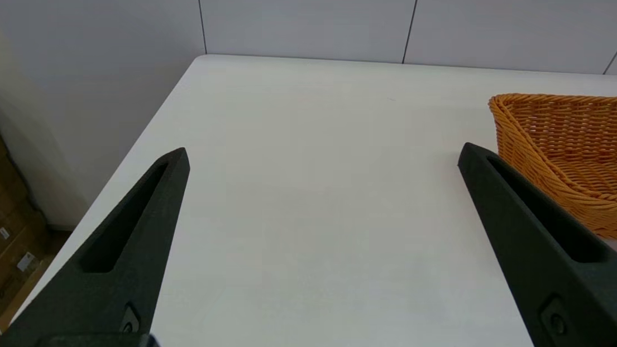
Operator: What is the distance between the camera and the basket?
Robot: Roughly 466 millimeters
